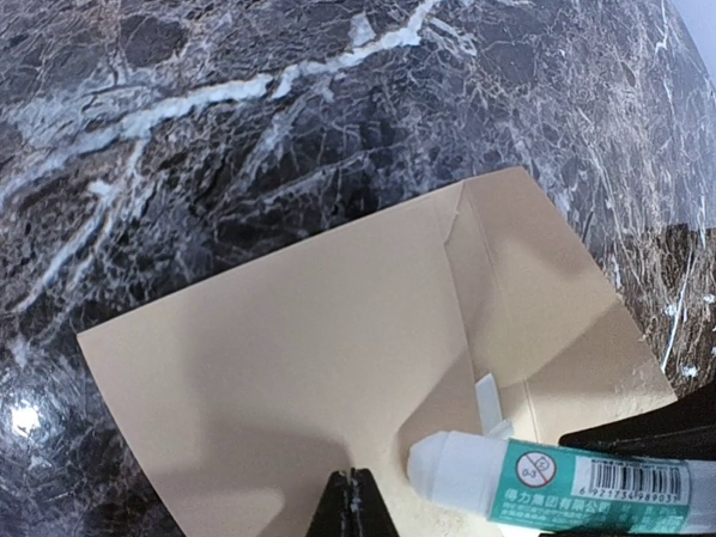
(1) How far off is the surface at <550, 312> from whoever took this picture?
Solution: The distance between the lens and the surface at <550, 312> is 11.3cm.
(2) The surface at <578, 101> — depth?
Solution: Along the camera's viewing axis, the surface at <578, 101> is 15.7cm out.
(3) The surface at <68, 471> and the surface at <462, 48>: which one is nearer to the camera?
Solution: Measured from the camera, the closer of the surface at <68, 471> and the surface at <462, 48> is the surface at <68, 471>.
(4) Does the surface at <156, 420> lie beyond 4cm of the camera? (Y/N)
Solution: Y
